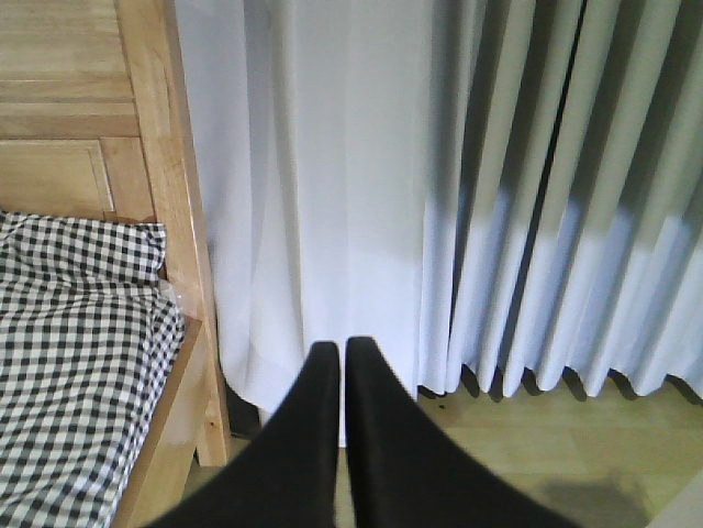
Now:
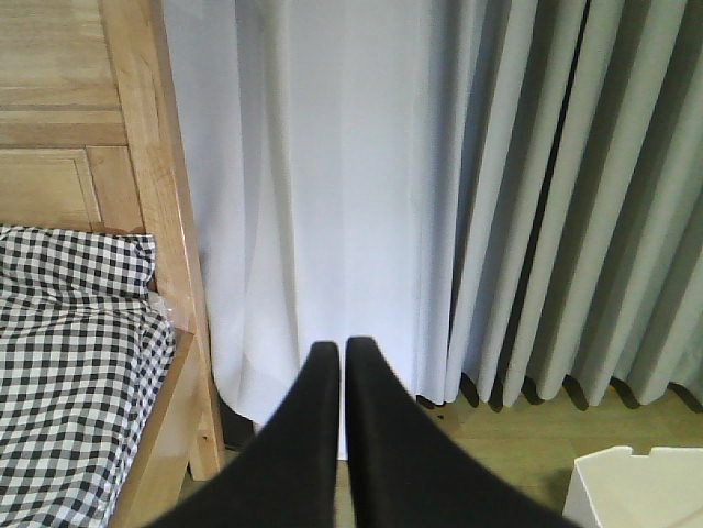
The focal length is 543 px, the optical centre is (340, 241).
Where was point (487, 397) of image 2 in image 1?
[487, 388]
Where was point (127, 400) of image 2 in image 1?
[140, 380]
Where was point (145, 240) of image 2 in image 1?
[156, 229]
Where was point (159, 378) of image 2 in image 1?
[169, 362]
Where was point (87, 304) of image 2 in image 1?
[100, 289]
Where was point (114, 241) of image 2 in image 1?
[126, 229]
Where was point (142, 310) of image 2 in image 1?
[153, 296]
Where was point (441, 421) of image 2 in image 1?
[441, 413]
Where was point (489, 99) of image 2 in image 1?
[490, 94]
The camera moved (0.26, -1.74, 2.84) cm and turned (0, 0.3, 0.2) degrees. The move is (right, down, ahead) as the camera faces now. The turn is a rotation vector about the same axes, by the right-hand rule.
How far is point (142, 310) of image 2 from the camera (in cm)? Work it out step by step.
Match in image 1: (153, 296)
Lens distortion: small
Without the rotation = (153, 296) rotated by (0, -0.3, -0.2) degrees = (150, 297)
Disparity in y = 297 − 310 = -13 px
Pixels from centre = 297 − 241 = 56 px
Depth = (focal length × move down − pixels from centre × move ahead) ÷ disparity = (543 × (-1.74) − 56 × 2.84) ÷ (-13) = (-944.82 − 159.04) ÷ (-13) = -1103.86 ÷ (-13) = 84.9 cm
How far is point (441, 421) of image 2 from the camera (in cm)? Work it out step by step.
Match in image 1: (441, 413)
Lens distortion: small
Without the rotation = (441, 413) rotated by (0, -0.3, -0.2) degrees = (439, 412)
Disparity in y = 412 − 421 = -9 px, too small to triangulate
Estimated depth ≈ 132.8 cm
